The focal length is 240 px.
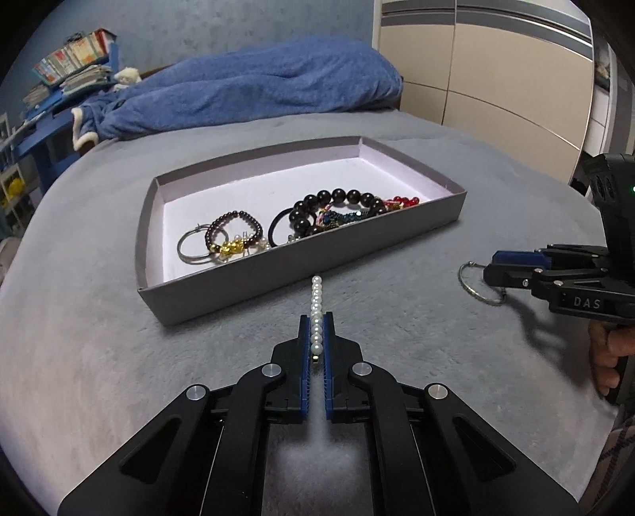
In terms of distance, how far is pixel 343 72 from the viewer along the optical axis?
2.537ft

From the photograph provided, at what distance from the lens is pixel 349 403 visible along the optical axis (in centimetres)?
6.6

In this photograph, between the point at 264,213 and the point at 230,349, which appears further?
the point at 264,213

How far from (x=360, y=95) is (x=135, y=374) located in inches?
41.00

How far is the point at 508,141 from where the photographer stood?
889mm

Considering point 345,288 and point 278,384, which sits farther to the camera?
point 345,288

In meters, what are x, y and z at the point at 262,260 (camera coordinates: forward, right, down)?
(0.133, -0.030, -0.001)

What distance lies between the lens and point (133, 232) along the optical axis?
207mm

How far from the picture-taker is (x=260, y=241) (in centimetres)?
18.1

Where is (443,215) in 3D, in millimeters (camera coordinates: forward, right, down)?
(211, 122, -45)

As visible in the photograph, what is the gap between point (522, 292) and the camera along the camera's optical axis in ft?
0.515

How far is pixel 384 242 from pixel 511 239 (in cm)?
17.4

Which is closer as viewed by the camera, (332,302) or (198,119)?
(332,302)

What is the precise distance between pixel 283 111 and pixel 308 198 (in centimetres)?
77.5

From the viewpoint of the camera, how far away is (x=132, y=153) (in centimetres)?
46.9

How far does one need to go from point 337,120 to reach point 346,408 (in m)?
0.744

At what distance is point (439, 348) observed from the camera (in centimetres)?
12.6

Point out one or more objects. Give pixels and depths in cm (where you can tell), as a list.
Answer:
- bed cover (99,377)
- blanket (258,91): 73.7 cm
- tray (278,270): 14.6 cm
- hair clip (316,314): 12.7 cm
